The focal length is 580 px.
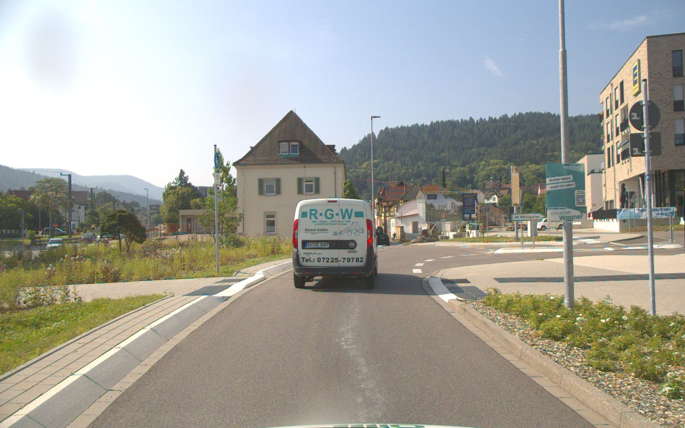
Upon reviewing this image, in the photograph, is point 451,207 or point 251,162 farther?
point 451,207

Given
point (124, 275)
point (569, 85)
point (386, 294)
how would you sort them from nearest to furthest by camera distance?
point (569, 85), point (386, 294), point (124, 275)

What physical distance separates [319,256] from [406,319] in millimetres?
3529

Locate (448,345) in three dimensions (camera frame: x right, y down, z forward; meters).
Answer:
(1.19, 1.52, 6.80)

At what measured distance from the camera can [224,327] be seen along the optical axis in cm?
782

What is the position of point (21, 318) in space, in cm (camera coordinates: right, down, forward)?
(-466, 146, 821)

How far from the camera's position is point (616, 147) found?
6946 centimetres

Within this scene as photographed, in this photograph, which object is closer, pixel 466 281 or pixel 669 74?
pixel 466 281

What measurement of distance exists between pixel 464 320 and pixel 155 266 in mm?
9563

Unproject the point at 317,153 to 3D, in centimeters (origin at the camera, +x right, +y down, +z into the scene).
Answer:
(-337, -597, 6296)

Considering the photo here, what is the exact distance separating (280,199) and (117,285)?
48.3 m

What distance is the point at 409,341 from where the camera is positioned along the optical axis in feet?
23.2

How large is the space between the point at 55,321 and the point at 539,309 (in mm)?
6969

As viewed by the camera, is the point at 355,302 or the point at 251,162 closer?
the point at 355,302

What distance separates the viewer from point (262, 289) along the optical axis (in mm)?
11968

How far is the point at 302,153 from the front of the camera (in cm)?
6286

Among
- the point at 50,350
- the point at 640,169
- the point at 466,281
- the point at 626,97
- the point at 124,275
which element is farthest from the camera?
the point at 626,97

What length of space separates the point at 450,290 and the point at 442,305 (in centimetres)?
184

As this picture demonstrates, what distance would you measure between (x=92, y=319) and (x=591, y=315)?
22.4ft

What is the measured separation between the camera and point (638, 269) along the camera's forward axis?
14087 mm

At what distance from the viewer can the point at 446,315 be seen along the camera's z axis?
882cm

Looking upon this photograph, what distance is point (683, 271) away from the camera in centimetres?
1320

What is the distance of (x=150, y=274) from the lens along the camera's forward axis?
51.1 ft
